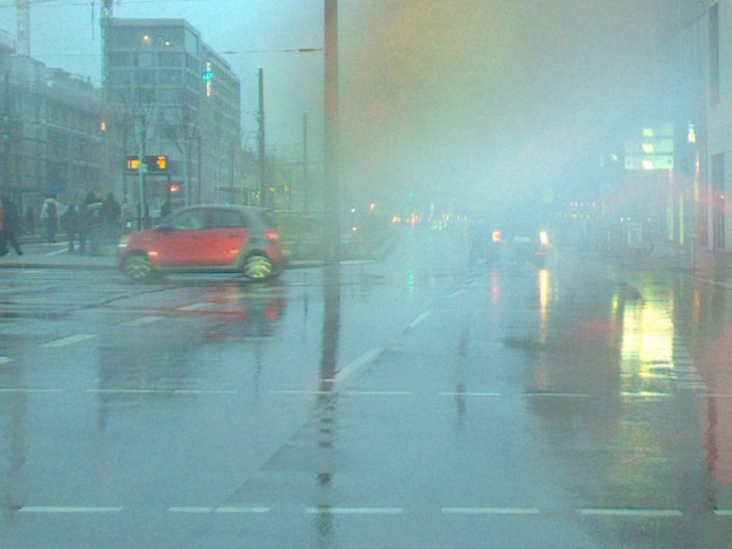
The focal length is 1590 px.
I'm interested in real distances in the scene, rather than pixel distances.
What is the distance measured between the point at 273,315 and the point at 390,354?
690 inches

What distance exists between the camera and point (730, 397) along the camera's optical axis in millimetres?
55395

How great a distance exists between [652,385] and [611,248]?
4883 millimetres

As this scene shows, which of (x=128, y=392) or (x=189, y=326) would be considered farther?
(x=189, y=326)

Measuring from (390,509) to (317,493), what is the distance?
33.1 inches

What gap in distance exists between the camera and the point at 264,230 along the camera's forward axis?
33.4 meters

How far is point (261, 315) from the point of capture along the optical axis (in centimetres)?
3341

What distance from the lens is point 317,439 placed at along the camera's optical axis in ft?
34.6

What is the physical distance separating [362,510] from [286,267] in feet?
83.1

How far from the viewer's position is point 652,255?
56.2m

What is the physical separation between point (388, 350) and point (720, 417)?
4123cm

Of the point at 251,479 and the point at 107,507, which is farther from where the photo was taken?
the point at 251,479

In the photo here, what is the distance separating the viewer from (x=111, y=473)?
9.06 metres

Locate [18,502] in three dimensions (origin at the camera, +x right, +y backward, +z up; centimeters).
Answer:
(-177, -844, -111)

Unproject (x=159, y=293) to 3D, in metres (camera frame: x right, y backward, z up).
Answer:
(-4.26, -33.64, -0.37)

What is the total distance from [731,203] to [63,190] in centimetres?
2358

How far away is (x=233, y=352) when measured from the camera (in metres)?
33.3

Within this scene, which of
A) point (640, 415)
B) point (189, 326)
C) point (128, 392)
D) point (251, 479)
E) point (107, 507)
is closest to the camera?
point (107, 507)

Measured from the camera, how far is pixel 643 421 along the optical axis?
5608 centimetres

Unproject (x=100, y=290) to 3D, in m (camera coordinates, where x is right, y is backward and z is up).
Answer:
(-6.44, -39.65, -0.34)

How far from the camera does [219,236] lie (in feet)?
110

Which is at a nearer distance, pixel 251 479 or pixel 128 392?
pixel 251 479

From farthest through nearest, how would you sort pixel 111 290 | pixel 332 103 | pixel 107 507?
pixel 332 103 → pixel 111 290 → pixel 107 507
